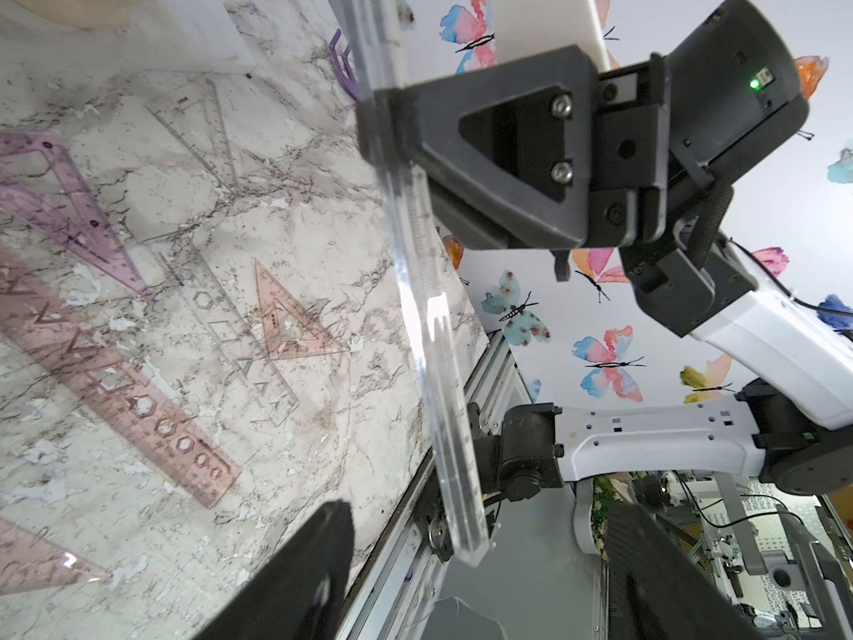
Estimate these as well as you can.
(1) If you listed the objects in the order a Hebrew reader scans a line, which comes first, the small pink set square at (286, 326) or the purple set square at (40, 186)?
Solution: The small pink set square
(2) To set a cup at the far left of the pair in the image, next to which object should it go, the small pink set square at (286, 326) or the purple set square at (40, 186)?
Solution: The purple set square
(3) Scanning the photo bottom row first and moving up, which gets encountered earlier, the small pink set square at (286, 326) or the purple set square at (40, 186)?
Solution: The small pink set square
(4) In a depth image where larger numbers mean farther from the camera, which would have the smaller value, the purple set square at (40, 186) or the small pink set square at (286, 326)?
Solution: The purple set square
